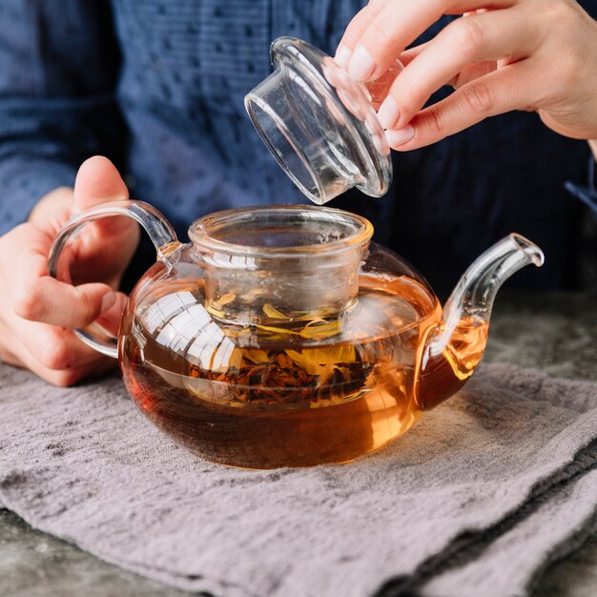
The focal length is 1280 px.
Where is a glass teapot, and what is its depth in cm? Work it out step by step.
Location: (290, 331)
Edge pixels: (80, 331), (484, 339)
Size in the image = √((484 - 80)² + (339 - 331)²) = 404 px
True size ≈ 16.0 cm
Distance from the camera = focal length · true size / size in the image = 1280 · 16.0 / 404 = 50.7 cm
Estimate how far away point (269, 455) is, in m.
0.507
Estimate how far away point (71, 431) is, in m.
0.557
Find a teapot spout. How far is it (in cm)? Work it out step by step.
Location: (468, 319)
Edge pixels: (421, 405), (516, 234)
Size in the image = √((516 - 421)² + (405 - 234)²) = 196 px
True size ≈ 8.0 cm
Distance from the camera = focal length · true size / size in the image = 1280 · 8.0 / 196 = 52.2 cm
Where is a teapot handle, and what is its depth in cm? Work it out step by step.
Location: (109, 211)
Edge pixels: (78, 337), (135, 201)
Size in the image = √((135 - 78)² + (337 - 201)²) = 147 px
True size ≈ 6.3 cm
Distance from the camera = focal length · true size / size in the image = 1280 · 6.3 / 147 = 54.9 cm
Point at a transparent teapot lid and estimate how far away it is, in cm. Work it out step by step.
Location: (319, 123)
Edge pixels: (272, 45), (371, 195)
Size in the image = √((371 - 272)² + (195 - 45)²) = 180 px
True size ≈ 7.1 cm
Distance from the camera = focal length · true size / size in the image = 1280 · 7.1 / 180 = 50.5 cm
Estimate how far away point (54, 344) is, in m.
0.598
